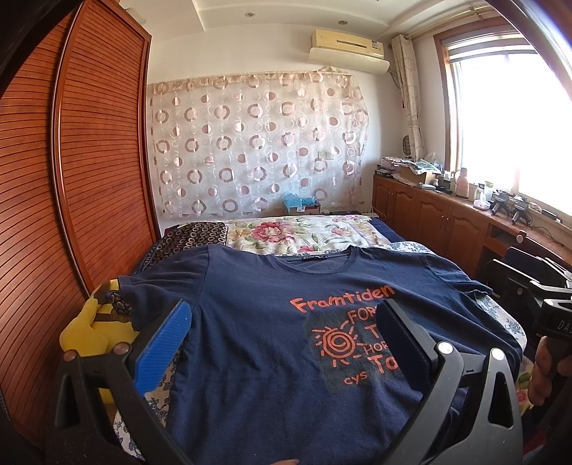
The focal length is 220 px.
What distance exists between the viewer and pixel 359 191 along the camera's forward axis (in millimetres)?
2280

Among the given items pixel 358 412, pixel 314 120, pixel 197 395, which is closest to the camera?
pixel 358 412

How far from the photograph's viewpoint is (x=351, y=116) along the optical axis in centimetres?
195.7

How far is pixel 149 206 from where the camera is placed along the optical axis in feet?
3.821

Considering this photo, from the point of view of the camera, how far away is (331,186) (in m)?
2.223

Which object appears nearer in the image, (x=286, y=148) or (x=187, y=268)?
(x=187, y=268)

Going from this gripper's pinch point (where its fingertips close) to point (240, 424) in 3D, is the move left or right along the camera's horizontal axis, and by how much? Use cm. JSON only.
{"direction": "left", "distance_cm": 4.6}

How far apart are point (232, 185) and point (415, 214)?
173.3 centimetres

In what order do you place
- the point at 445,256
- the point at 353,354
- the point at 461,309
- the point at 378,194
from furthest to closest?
the point at 378,194 → the point at 445,256 → the point at 461,309 → the point at 353,354

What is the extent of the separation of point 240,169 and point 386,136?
164.5 centimetres

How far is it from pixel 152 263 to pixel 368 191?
7.644 feet

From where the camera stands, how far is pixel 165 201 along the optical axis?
2041 millimetres

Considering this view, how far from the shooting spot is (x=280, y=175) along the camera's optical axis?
7.007 ft

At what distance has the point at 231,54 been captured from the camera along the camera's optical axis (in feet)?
5.168

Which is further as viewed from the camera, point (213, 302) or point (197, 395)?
point (213, 302)

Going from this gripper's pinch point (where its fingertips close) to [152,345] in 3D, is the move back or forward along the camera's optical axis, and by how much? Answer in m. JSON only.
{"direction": "back", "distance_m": 0.062}

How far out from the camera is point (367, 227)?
56.16 inches

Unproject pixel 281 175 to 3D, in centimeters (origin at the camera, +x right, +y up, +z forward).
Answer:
(-2.2, 62.1, 213.7)

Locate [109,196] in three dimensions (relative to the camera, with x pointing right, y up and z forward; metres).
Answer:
(-0.779, 0.183, 0.736)

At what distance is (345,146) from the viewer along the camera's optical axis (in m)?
2.072

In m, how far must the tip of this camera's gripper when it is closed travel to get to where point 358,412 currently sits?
0.184

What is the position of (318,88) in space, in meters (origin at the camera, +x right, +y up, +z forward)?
(0.343, 1.489, 1.818)

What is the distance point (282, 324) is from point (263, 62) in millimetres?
2305

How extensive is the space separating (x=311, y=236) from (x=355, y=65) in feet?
6.259

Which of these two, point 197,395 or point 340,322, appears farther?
point 340,322

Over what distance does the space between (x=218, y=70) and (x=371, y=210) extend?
88.60 inches

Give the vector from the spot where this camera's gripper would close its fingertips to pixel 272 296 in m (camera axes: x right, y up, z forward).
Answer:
(-0.020, -0.067, 0.240)
